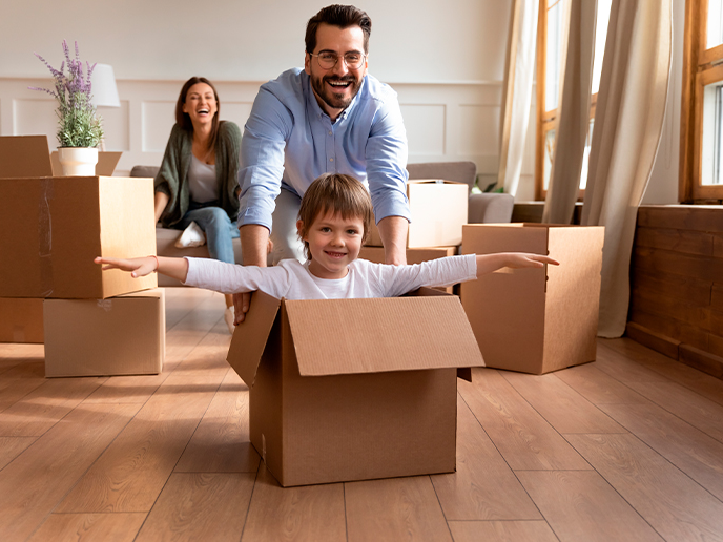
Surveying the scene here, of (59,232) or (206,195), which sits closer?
(59,232)

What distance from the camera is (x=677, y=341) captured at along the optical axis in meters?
2.40

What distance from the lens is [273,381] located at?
132cm

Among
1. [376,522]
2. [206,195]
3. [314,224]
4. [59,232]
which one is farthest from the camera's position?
[206,195]

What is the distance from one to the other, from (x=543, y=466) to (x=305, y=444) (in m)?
0.51

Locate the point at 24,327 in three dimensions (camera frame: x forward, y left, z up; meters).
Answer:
(2.67, 1.34, -0.22)

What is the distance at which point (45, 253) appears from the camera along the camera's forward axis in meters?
2.11

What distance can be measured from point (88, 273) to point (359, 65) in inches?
42.1

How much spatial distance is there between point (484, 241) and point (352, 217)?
1030mm

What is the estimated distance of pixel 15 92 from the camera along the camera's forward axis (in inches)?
191

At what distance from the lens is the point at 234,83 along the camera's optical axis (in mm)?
4846

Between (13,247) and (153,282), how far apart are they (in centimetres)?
46

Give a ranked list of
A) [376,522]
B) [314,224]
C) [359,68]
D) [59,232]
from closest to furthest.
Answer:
1. [376,522]
2. [314,224]
3. [359,68]
4. [59,232]

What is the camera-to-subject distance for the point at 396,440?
1.33 meters

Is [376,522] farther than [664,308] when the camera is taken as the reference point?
No

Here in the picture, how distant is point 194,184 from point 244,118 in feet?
5.74

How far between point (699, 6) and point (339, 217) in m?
1.90

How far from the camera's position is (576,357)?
7.67ft

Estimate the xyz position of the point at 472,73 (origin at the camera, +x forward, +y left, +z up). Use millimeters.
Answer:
(4936, -808, 1445)

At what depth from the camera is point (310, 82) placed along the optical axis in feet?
6.02

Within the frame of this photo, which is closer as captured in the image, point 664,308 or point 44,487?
point 44,487

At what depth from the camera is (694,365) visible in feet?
7.48

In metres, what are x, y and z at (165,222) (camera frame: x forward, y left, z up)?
(3.26, 0.95, 0.24)
